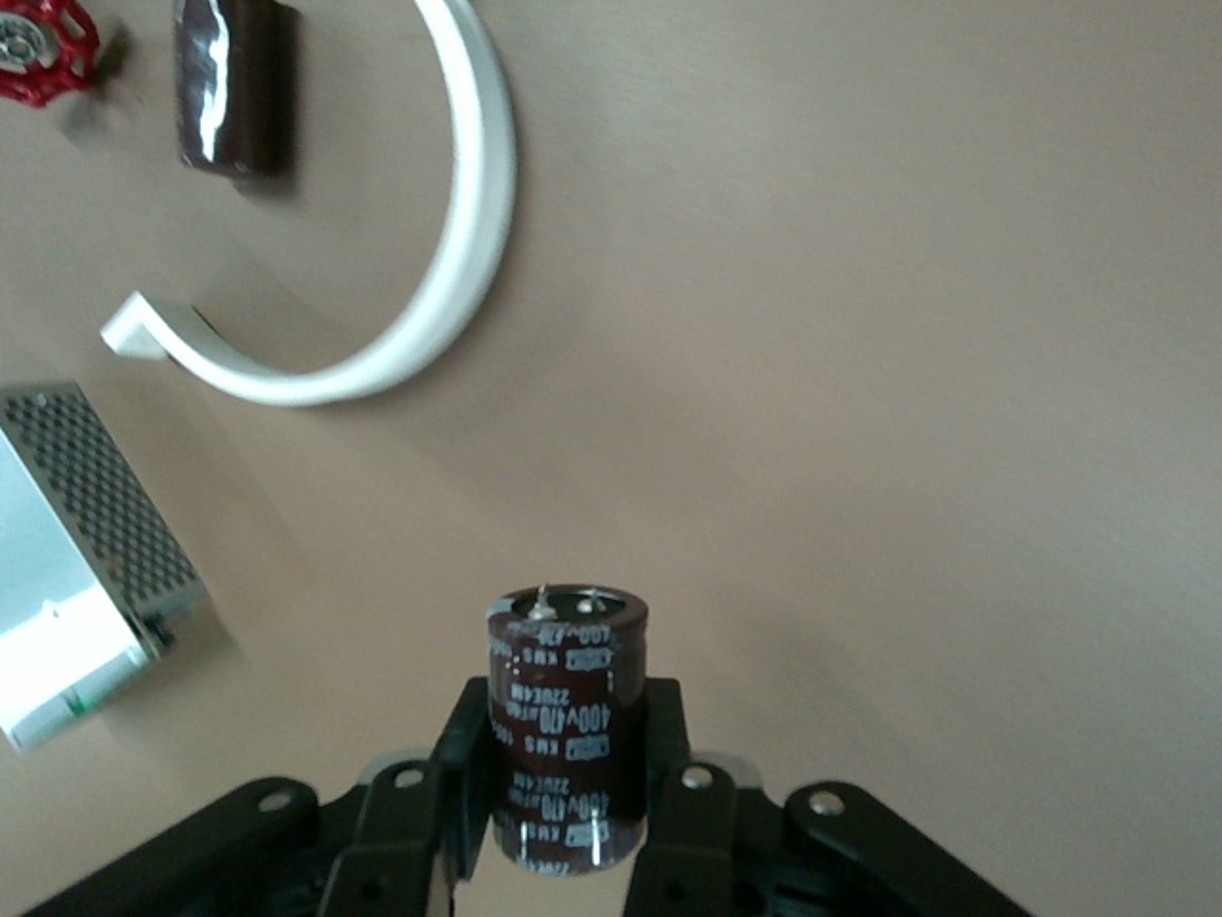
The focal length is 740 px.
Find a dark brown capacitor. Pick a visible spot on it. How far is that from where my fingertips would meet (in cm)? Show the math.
Where the fingertips would meet: at (570, 746), depth ≈ 16.4 cm
Dark brown capacitor: at (560, 707), depth ≈ 12.6 cm
Ahead = object depth − fingertip depth = 12.6 − 16.4 = -3.8 cm
Right of the fingertips ≈ 0.1 cm
Down from the fingertips ≈ -2.1 cm
Total distance = √(ahead² + right² + down²) = √((-3.8)² + 0.1² + (-2.1)²) = 4.3 cm
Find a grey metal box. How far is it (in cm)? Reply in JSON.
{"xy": [77, 554], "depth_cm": 28.2}
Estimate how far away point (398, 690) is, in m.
0.30
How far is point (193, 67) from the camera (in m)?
0.24
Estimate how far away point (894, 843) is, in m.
0.10
